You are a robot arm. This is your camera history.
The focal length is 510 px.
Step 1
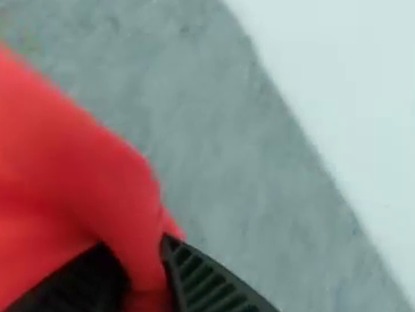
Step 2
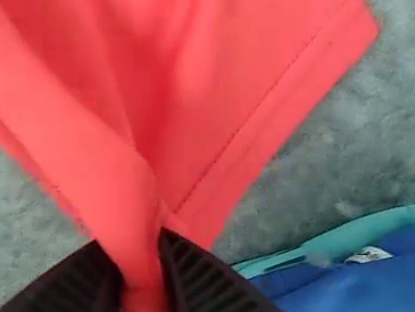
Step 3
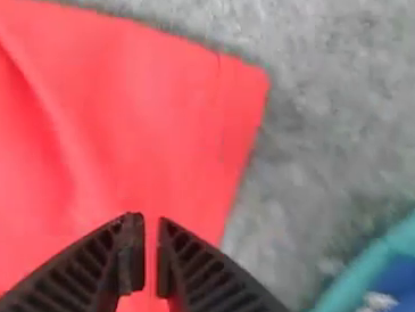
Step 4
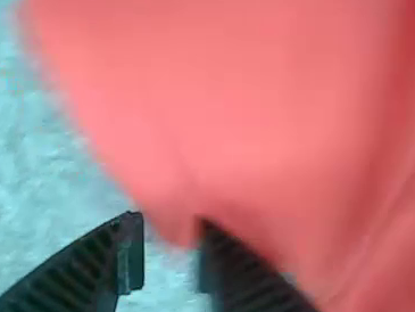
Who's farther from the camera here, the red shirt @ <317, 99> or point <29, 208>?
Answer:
point <29, 208>
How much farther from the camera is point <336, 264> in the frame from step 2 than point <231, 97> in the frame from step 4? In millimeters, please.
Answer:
65 mm
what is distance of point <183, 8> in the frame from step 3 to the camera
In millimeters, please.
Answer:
approx. 182 mm
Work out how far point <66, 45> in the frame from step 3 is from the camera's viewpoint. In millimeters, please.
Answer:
approx. 171 mm
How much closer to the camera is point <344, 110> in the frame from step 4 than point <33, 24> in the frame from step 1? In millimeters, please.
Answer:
126 mm
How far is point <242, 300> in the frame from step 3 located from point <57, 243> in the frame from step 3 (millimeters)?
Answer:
approx. 97 mm
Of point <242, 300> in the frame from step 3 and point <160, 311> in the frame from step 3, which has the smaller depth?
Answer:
point <242, 300> in the frame from step 3
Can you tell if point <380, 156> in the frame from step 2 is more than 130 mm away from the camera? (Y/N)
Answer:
Y
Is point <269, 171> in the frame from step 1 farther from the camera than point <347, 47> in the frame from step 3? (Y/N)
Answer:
Y
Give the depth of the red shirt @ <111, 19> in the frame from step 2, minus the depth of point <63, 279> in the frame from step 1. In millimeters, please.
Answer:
61 mm
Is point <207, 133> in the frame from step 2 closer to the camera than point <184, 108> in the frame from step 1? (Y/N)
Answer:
Y
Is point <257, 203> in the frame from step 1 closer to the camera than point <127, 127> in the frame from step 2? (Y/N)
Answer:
N
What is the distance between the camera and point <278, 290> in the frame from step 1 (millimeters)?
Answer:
approx. 405 mm
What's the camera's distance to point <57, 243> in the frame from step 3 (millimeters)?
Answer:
approx. 177 mm
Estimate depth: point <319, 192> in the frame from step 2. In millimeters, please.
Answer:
approx. 221 mm
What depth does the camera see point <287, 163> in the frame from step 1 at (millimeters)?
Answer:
approx. 426 mm
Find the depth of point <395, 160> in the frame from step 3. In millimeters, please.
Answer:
approx. 211 mm
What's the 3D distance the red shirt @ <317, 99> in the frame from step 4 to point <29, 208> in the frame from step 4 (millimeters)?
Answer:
approx. 102 mm
